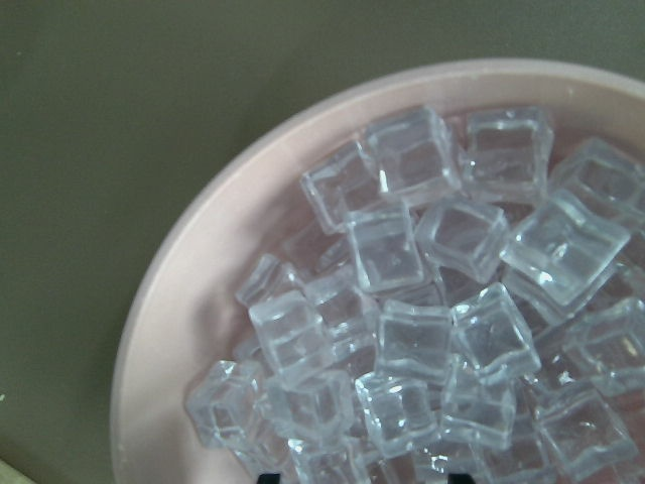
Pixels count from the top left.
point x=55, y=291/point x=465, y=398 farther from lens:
point x=55, y=291
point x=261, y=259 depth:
177 mm
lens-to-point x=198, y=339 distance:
161 mm
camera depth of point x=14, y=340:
231 mm
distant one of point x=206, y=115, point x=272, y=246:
point x=206, y=115
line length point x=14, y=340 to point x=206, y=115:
147 mm
